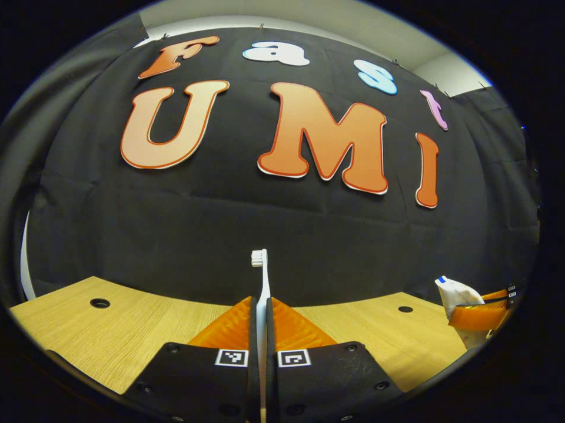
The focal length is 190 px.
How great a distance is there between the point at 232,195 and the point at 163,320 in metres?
0.381

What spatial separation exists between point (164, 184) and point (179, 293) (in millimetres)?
335

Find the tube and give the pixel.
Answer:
[457, 292]

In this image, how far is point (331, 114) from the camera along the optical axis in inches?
18.21

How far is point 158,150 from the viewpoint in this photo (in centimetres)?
38.1

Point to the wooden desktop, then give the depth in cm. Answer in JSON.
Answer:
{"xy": [139, 335], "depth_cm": 20.6}

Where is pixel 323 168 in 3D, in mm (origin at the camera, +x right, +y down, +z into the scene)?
(106, -124, 459)

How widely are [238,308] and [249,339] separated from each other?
0.042m

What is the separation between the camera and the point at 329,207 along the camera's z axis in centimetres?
47.5

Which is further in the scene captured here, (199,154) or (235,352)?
(199,154)

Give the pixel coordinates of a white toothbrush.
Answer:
(263, 295)

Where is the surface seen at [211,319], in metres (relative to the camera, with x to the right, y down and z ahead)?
(-0.160, 0.296, 0.357)

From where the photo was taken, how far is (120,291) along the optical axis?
339 mm

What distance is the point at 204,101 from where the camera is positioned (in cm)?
39.9

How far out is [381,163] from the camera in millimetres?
496

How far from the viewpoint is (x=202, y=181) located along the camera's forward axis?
0.409 meters

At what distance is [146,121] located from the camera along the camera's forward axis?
369 millimetres

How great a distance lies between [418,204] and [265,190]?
20.95 inches

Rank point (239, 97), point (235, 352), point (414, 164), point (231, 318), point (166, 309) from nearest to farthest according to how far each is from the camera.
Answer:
point (235, 352) → point (231, 318) → point (166, 309) → point (239, 97) → point (414, 164)
